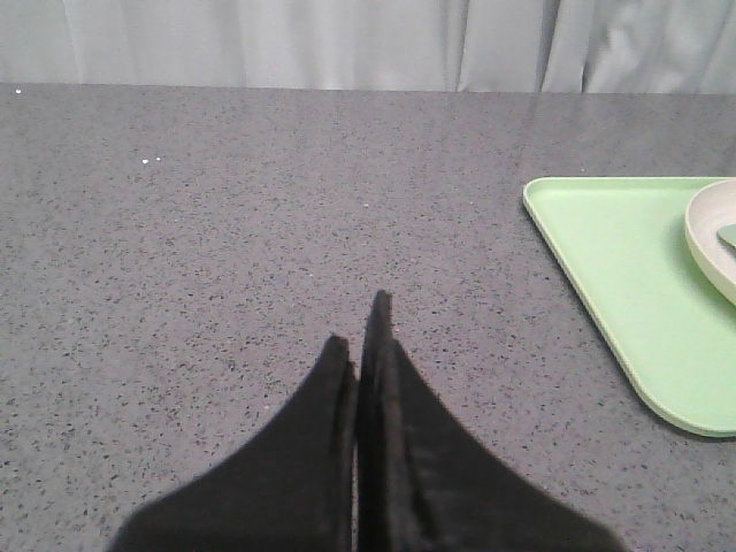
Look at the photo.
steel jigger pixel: Not in frame
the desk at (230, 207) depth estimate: 47 cm
